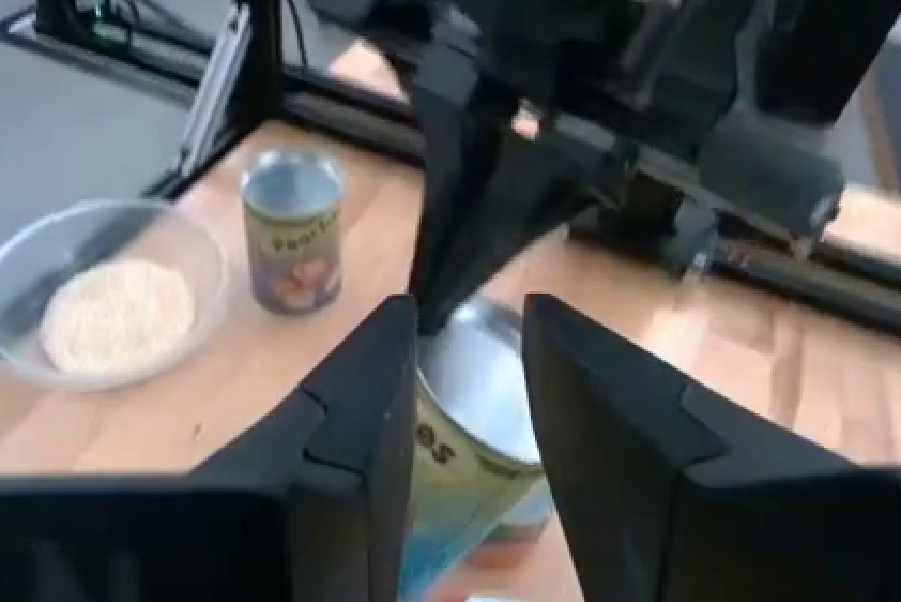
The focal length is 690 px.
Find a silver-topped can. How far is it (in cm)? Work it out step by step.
Location: (292, 181)
Opposite edges: (292, 151), (292, 313)
Size in pixels = 313 - 151 = 162 px
Actual size ≈ 11.3 cm
Depth = focal length · actual size / size in pixels = 690 · 11.3 / 162 = 48.1 cm
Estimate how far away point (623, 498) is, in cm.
7.0
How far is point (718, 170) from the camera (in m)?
0.18
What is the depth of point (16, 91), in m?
2.02
